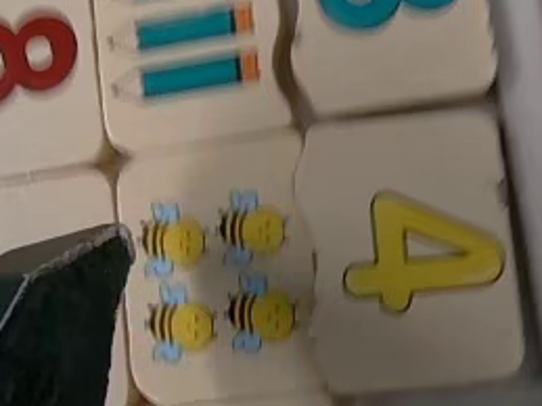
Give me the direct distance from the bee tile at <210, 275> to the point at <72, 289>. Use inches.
Approximately 1.2 inches.

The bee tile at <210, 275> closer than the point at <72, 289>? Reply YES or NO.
NO

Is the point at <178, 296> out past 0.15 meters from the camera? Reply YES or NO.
NO

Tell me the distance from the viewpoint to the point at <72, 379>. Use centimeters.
That's 8.5 centimeters.

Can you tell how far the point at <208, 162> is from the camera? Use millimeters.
Roughly 116 millimeters.

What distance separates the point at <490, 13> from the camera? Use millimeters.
The camera is 111 millimeters from the point at <490, 13>.

